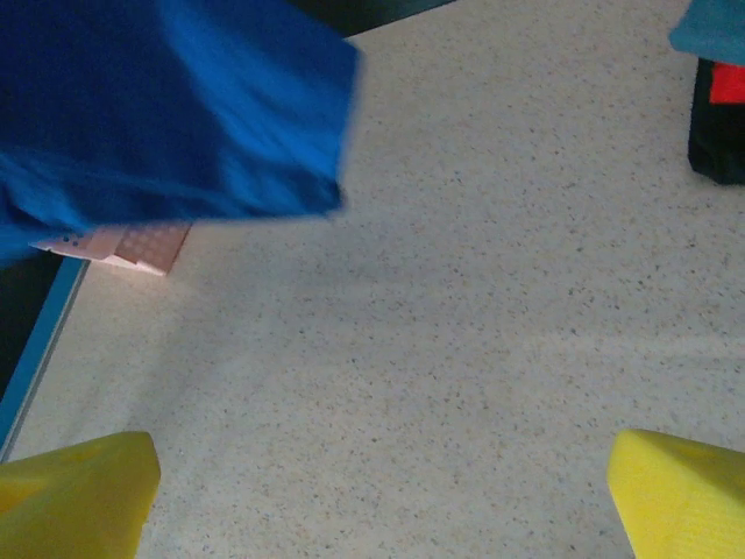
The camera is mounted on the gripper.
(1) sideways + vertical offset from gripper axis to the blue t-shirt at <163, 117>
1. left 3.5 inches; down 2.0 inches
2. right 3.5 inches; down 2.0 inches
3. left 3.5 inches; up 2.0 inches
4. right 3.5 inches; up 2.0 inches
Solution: 3
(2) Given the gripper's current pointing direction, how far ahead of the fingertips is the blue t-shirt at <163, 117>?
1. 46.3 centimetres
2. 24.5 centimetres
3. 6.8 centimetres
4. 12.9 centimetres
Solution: 4
